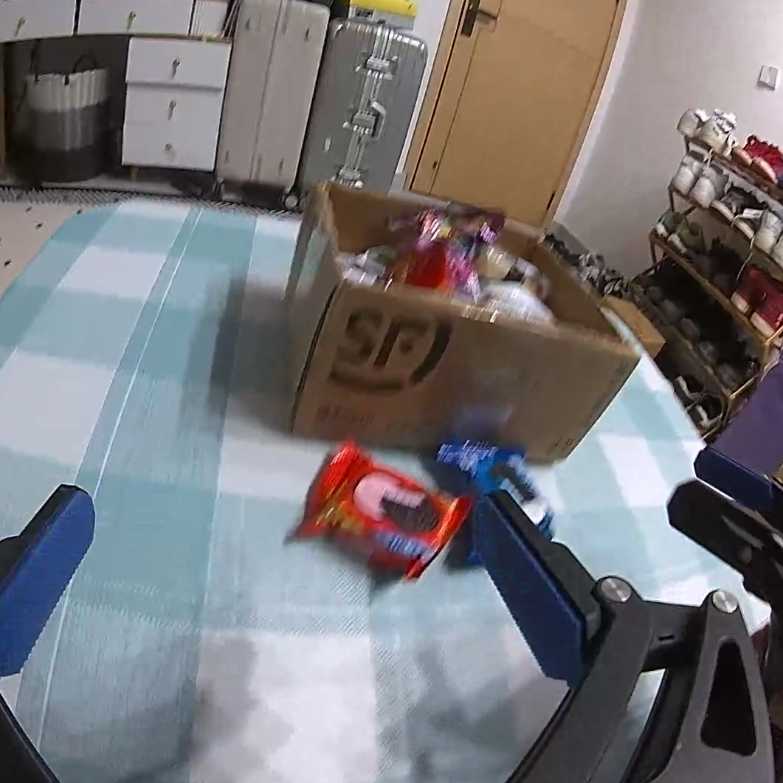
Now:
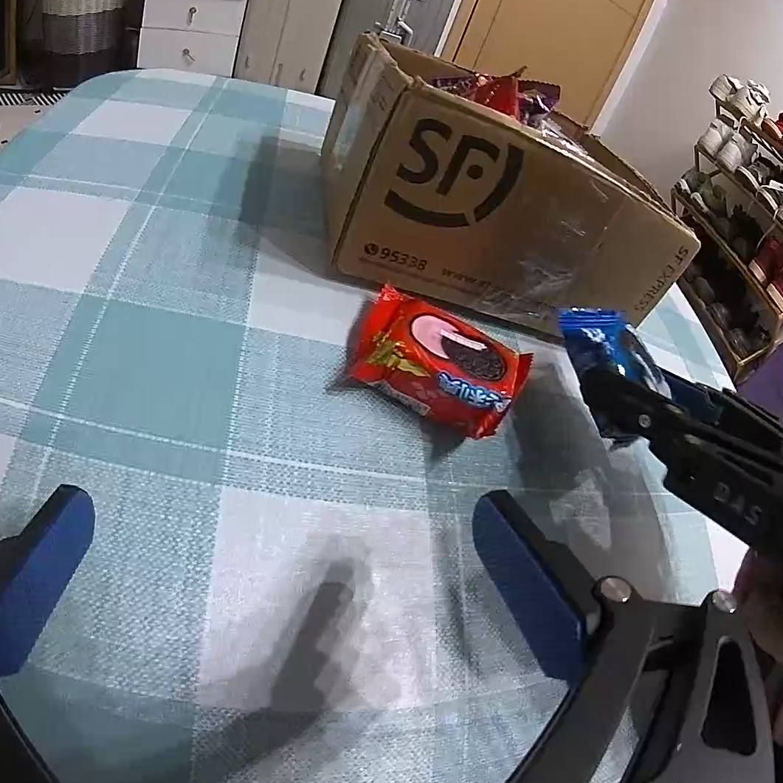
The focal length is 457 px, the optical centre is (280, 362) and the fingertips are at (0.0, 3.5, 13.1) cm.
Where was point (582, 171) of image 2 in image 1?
[508, 331]
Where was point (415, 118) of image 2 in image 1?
[347, 310]
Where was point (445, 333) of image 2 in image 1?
[384, 493]
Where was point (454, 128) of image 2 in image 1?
[385, 312]
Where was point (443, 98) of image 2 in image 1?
[372, 290]
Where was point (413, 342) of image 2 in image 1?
[355, 505]
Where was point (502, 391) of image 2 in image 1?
[432, 541]
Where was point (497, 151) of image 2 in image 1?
[426, 326]
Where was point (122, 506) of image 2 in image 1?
[124, 643]
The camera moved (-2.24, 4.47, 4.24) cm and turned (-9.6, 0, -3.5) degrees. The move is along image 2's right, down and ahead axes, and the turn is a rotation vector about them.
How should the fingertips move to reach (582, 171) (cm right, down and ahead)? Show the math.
In image 1: (508, 331)
Lens distortion: too large to triangulate
Estimated depth: about 16.8 cm
Right of the camera: about 14.4 cm
Down from the camera: about -9.1 cm
From the fingertips = (right, down, depth) - fingertips = (14.4, -9.1, 16.8) - (0.0, 3.5, 13.1) = (14.4, -12.6, 3.7) cm
Would closing now pinch that exact spot? no
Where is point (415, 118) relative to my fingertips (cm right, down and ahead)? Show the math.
In image 1: (347, 310)
Lens distortion: too large to triangulate
Estimated depth: about 16.7 cm
Right of the camera: about 5.7 cm
Down from the camera: about -10.3 cm
From the fingertips = (right, down, depth) - fingertips = (5.7, -10.3, 16.7) - (0.0, 3.5, 13.1) = (5.7, -13.8, 3.6) cm
Would closing now pinch that exact spot? no
